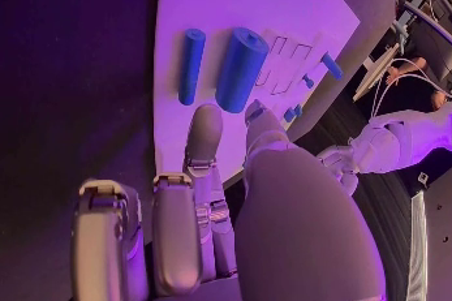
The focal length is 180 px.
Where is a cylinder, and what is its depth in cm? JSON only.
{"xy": [246, 54], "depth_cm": 11.9}
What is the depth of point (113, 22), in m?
0.065
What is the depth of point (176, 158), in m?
0.205
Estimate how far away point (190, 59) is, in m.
0.101
